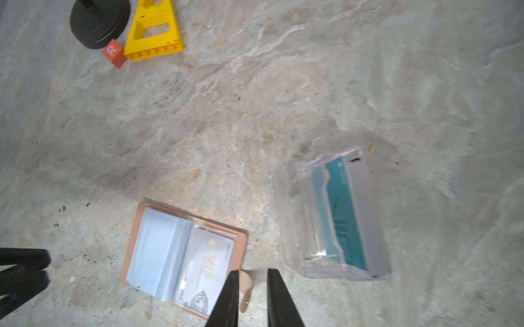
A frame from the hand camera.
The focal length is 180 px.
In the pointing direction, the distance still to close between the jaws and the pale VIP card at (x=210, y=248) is 11 cm.
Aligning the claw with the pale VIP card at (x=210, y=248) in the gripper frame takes 6 cm left and 10 cm down.
